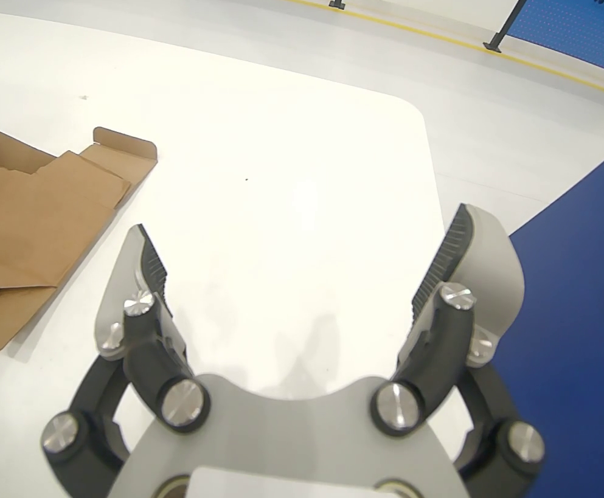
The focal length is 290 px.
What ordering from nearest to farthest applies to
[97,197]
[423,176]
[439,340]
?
[439,340] < [97,197] < [423,176]

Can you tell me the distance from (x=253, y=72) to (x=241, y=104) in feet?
0.28

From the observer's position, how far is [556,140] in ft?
6.04

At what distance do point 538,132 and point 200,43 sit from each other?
2313mm

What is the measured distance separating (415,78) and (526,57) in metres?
1.34

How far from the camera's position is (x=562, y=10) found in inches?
78.72

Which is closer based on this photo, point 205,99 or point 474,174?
point 205,99

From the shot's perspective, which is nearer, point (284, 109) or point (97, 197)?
point (97, 197)

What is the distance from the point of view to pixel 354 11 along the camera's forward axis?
2.39m

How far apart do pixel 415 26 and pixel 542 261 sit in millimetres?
2929

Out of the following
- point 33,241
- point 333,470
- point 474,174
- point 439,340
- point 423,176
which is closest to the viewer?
point 333,470

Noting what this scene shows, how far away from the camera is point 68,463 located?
62 mm

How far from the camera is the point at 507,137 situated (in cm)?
175.3

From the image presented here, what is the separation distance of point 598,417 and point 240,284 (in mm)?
317

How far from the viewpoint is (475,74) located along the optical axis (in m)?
2.11

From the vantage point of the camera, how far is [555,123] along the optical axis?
195.0 centimetres

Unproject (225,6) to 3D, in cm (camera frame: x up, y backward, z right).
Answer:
(197.1, -206.5, -59.7)

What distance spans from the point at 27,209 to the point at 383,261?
326 mm

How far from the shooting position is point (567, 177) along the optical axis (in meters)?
1.65

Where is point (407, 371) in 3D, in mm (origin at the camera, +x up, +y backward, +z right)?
(-28, -74, 25)

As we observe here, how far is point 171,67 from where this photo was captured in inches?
15.59

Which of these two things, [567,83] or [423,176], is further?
[567,83]

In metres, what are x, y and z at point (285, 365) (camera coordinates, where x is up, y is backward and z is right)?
(-0.088, -0.235, -0.010)
